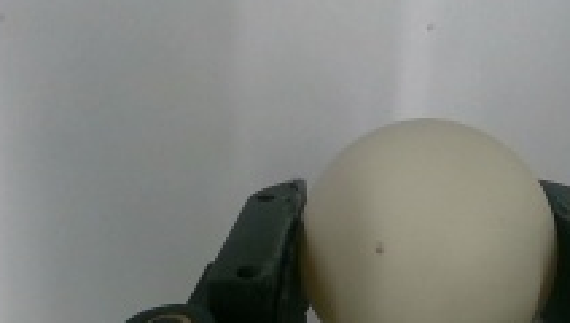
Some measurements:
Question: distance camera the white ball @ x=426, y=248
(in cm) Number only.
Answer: 6.9

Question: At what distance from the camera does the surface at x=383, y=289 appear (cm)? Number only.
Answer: 7.1

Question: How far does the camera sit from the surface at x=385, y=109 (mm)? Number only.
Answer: 176

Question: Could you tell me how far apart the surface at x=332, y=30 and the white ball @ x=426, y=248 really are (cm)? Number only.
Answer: 11.6

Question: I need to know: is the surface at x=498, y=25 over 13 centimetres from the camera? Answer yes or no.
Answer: Yes

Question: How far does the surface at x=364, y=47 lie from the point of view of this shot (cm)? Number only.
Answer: 17.4

